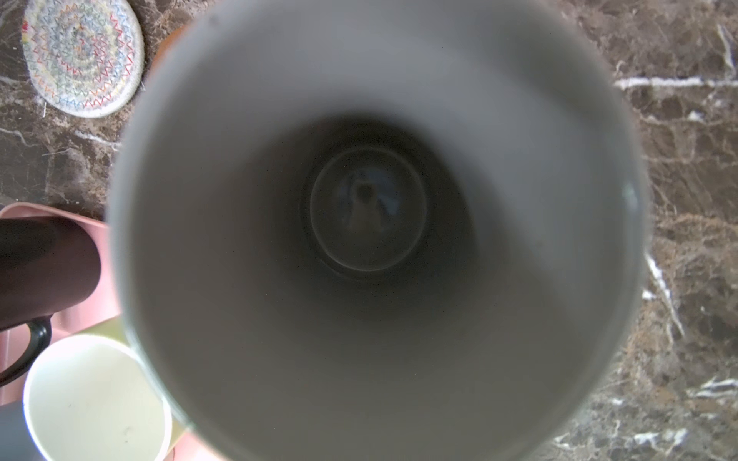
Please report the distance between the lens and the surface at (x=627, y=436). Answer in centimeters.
23.4 cm
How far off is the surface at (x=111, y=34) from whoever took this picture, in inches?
8.4 in
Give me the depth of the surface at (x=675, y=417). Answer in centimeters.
23.0 cm
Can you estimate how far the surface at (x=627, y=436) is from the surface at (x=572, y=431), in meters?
0.049 m
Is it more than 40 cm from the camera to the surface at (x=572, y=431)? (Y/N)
N
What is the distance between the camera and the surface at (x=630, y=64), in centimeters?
20.5 cm
